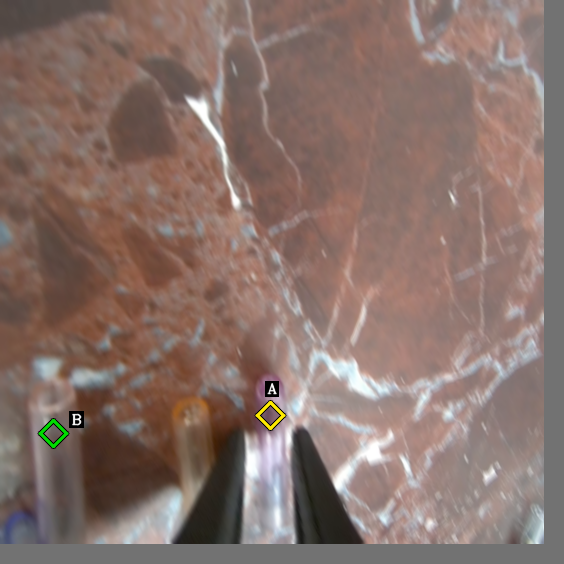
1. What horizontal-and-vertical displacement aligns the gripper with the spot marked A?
0.001 meters right; 0.005 meters up
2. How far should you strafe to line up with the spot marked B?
0.052 meters left
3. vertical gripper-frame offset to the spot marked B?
0.022 meters up
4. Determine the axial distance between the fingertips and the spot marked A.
0.006 meters
